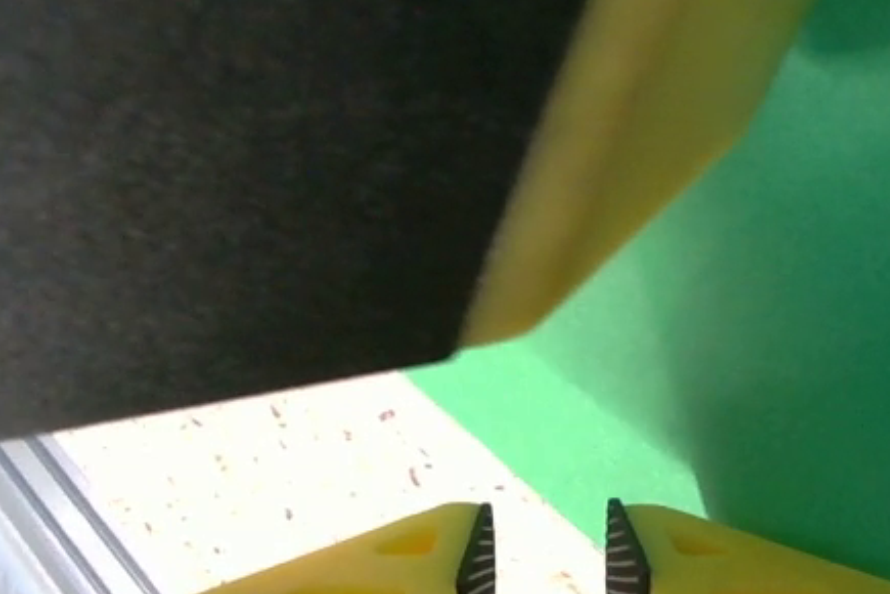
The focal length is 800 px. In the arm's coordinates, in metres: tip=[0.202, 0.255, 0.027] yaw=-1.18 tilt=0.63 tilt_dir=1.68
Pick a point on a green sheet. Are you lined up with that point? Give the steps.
Green sheet: pixel (884, 338)
Spot straight below the gripper: (639, 459)
Gap right in the picture ≈ 0.030 m
Gap up in the picture ≈ 0.025 m
Picture right, in the arm's axes = (cos(yaw), sin(yaw)) = (cos(-1.18), sin(-1.18)) = (0.381, -0.925)
Picture up, in the arm's axes = (-sin(yaw), cos(yaw)) = (0.925, 0.381)
Move = gap right · picture right + gap up · picture up = 0.030 · (0.381, -0.925) + 0.025 · (0.925, 0.381) = (0.035, -0.018) m
Target = tip + move = (0.202, 0.255) + (0.035, -0.018) = (0.237, 0.237) m
Length of the move = √(0.035² + (-0.018)²) = 0.039 m
Lined up (within 0.02 m)? 0.039 ≥ 0.02, so no
